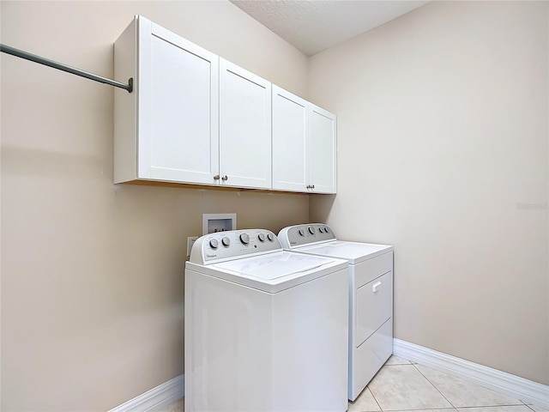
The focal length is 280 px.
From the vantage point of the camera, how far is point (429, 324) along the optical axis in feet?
6.48

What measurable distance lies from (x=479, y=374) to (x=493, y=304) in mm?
462

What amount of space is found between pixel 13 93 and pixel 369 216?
2231mm

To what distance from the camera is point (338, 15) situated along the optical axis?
211cm

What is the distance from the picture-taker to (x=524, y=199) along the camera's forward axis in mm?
1620

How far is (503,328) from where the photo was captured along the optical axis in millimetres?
1698

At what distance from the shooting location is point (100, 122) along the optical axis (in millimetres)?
1361

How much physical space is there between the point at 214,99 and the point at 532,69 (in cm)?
182

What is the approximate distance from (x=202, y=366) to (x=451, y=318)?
5.37 ft

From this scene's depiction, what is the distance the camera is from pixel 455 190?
186 centimetres

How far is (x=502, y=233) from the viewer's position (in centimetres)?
170

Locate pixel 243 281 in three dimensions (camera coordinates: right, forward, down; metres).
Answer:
(-0.13, 1.19, 0.32)

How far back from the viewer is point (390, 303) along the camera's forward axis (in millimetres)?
2080

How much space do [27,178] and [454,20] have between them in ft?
8.54

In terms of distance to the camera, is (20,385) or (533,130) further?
(533,130)

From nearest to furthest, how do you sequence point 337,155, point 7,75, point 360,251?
point 7,75 → point 360,251 → point 337,155

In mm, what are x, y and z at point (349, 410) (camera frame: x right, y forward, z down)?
(413, 1527, 1124)

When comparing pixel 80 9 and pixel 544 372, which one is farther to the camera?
pixel 544 372

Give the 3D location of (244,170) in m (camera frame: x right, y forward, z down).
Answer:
(-0.18, 1.65, -0.21)

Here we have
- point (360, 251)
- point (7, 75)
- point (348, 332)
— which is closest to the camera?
point (7, 75)

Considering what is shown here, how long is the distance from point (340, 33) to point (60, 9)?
194 cm

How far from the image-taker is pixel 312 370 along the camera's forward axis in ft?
4.08

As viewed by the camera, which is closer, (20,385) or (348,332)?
(20,385)
